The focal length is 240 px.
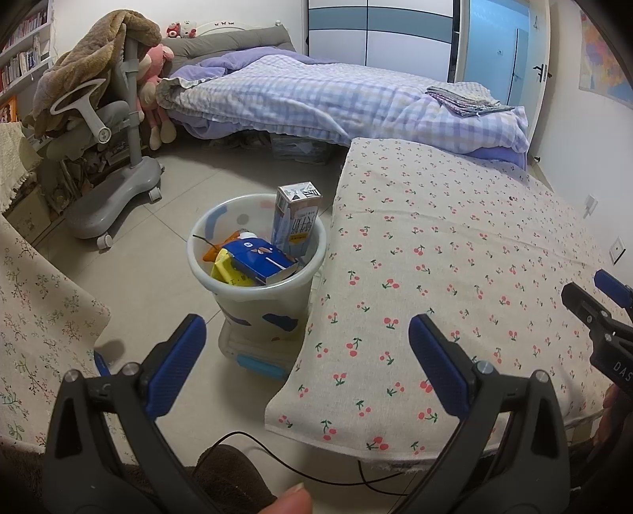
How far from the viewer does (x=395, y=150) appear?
1.564 ft

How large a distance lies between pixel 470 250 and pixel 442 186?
0.523 ft

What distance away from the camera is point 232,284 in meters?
0.28

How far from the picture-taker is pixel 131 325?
52.3cm

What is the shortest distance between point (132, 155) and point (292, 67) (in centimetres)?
98.9

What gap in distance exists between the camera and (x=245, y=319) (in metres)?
0.32

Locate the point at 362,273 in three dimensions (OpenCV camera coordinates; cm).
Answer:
(6.0, 2.6, 26.0)

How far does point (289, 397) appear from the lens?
0.18m

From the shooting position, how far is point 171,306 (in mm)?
574

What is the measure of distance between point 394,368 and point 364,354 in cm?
3.0

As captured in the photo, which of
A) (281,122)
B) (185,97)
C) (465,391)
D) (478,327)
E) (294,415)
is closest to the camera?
(465,391)

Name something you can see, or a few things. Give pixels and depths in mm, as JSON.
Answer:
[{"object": "blue carton", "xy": [257, 262], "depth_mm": 275}, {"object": "floor", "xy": [158, 269], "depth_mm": 661}, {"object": "cherry-print bench", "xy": [454, 257], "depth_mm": 261}, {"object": "yellow pack", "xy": [227, 271], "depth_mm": 277}, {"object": "tall milk carton", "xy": [294, 221], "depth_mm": 311}]

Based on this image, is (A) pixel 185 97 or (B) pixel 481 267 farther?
(A) pixel 185 97

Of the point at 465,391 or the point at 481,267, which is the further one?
the point at 481,267

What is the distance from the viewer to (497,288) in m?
0.23

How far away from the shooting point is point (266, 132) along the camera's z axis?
1.19 m

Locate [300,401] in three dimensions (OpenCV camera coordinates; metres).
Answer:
(-0.005, 0.125, 0.172)

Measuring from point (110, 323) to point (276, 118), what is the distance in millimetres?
858
